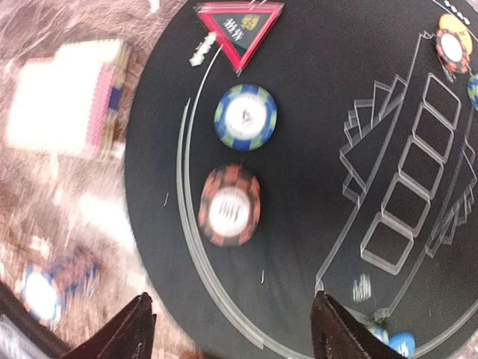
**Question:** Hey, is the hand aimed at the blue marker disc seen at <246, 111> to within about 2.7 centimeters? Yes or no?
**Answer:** no

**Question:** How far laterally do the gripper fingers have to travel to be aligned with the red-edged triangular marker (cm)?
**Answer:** right by 0.6 centimeters

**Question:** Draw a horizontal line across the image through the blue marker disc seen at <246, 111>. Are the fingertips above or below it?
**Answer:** below

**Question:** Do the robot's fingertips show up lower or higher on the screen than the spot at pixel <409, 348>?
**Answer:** higher

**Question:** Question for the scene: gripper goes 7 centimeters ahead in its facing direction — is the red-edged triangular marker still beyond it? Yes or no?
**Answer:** yes

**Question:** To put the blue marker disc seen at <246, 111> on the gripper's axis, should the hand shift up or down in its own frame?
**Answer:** up

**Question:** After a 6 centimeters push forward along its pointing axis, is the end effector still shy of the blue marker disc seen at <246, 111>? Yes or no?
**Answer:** yes

